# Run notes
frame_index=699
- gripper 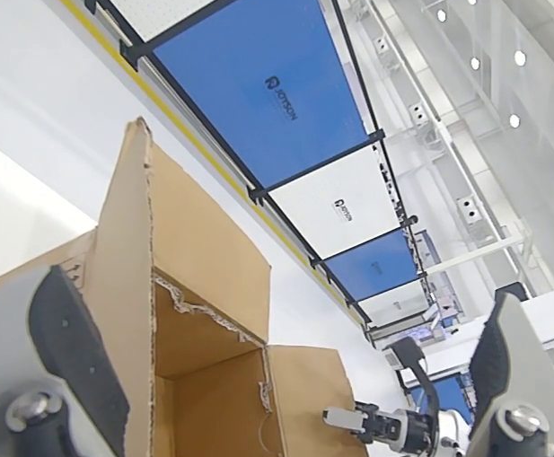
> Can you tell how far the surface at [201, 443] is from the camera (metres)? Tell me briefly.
The surface at [201, 443] appears at a camera distance of 0.51m.
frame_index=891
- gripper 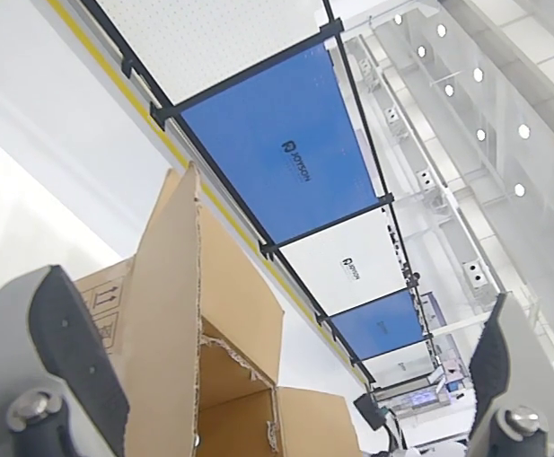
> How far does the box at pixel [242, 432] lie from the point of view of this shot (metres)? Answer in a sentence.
Seen from the camera, the box at pixel [242, 432] lies at a depth of 0.55m.
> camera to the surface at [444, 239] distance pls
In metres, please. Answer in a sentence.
The range from the camera to the surface at [444, 239] is 6.66m.
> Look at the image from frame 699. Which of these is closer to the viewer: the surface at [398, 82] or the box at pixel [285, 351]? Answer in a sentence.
In the comparison between the surface at [398, 82] and the box at pixel [285, 351], the closer to the camera is the box at pixel [285, 351].
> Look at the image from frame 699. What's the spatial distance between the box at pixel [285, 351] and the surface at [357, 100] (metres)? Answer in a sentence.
The real-world distance between the box at pixel [285, 351] and the surface at [357, 100] is approximately 3.04m.
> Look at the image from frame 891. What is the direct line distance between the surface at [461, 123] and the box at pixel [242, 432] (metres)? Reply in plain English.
Straight-line distance, the surface at [461, 123] to the box at pixel [242, 432]: 7.79m.
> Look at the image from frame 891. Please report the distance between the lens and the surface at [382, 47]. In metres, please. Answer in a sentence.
Relative to the camera, the surface at [382, 47] sits at a depth of 8.00m.
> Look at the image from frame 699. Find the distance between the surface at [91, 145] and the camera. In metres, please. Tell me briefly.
The camera depth at the surface at [91, 145] is 1.84m.
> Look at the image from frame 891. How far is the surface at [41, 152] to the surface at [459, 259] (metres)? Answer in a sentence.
A string stretched from the surface at [41, 152] to the surface at [459, 259] would measure 6.17m.
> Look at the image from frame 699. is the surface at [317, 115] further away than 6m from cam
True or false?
False.
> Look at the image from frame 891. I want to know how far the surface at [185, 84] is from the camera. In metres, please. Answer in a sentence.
Seen from the camera, the surface at [185, 84] lies at a depth of 2.52m.
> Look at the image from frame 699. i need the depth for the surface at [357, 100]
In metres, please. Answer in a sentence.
The camera sees the surface at [357, 100] at a depth of 3.33m.
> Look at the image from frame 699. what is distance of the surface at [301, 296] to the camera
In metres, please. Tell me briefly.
From the lens, the surface at [301, 296] is about 3.86m away.
